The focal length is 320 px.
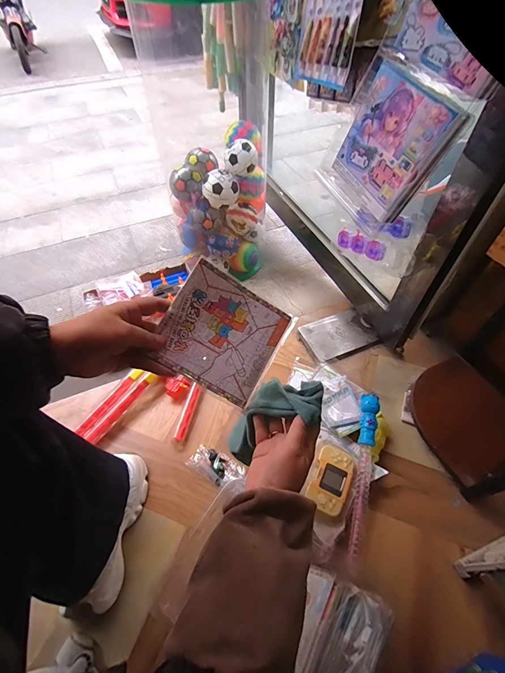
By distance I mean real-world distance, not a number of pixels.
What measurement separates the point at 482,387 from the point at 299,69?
0.884 meters

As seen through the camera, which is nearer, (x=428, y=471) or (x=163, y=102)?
(x=428, y=471)

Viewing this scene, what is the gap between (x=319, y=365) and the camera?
2.784ft

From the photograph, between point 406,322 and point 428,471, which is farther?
point 406,322

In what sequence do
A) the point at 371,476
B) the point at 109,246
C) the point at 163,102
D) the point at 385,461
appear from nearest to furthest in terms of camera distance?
the point at 371,476 → the point at 385,461 → the point at 109,246 → the point at 163,102

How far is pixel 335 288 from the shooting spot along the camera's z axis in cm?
105.0

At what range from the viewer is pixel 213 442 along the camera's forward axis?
738 millimetres

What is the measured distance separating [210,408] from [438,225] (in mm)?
766

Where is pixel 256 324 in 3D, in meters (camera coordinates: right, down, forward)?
(0.006, -0.016, 0.423)

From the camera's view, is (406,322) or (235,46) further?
(235,46)

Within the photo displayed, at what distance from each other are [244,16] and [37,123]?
1964mm

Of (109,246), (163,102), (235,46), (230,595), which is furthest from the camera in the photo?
(163,102)

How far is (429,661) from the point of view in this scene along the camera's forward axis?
0.512m

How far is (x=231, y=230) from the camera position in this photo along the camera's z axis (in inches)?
41.45

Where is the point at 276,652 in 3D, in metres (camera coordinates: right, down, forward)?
(0.019, 0.251, 0.255)

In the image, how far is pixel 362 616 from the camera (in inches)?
16.99

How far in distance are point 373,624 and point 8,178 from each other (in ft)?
7.516

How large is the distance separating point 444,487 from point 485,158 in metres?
0.628

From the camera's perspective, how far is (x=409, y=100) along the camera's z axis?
1.464 ft

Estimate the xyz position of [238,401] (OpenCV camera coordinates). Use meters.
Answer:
(-0.017, 0.082, 0.403)

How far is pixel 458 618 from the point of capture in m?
0.540

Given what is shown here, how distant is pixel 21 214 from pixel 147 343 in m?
1.571

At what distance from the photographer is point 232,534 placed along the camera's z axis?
303 mm
